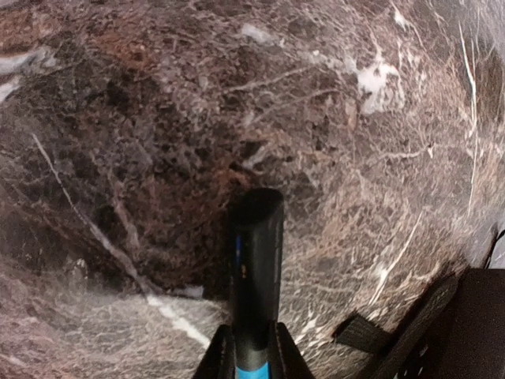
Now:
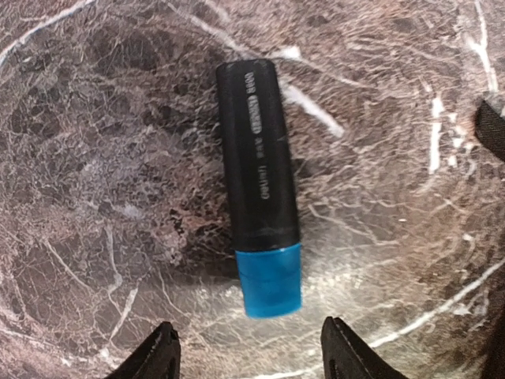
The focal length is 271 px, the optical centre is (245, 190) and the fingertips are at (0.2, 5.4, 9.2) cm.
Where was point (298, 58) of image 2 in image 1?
[200, 297]
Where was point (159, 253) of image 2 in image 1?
out of view
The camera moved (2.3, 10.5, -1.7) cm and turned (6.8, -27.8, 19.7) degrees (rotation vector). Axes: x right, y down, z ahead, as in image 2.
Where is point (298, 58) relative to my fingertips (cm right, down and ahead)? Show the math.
Same point in image 1: (200, 297)
Lens distortion: noticeable, but triangulation still works here
With the camera's turn undone = (200, 297) rotated by (-6.8, 27.8, -19.7) degrees = (386, 332)
Disparity in y = 332 - 58 = 274 px
Pixels from centre = 332 - 190 = 142 px
Depth = (focal length × move down - pixels from centre × move ahead) / disparity = (271 × 10.5 - 142 × (-1.7)) / 274 = (2845.5 - (-241.4)) / 274 = 3086.9 / 274 = 11.3 cm
Right of the camera ≈ 2.4 cm
Down from the camera ≈ -6.0 cm
From the fingertips = (right, down, depth) - fingertips = (2.4, -6.0, 11.3) - (0.2, 5.4, 9.2) = (2.2, -11.4, 2.1) cm
Is that point where the fingertips would close? no
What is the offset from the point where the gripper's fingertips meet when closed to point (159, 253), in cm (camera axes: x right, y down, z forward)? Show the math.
Same point in image 1: out of view, so can't triangulate
Depth by eye ≈ 11.9 cm
Right of the camera ≈ -4.0 cm
Down from the camera ≈ 2.9 cm
From the fingertips = (right, down, depth) - fingertips = (-4.0, 2.9, 11.9) - (0.2, 5.4, 9.2) = (-4.2, -2.5, 2.7) cm
Is that point where the fingertips would close? no
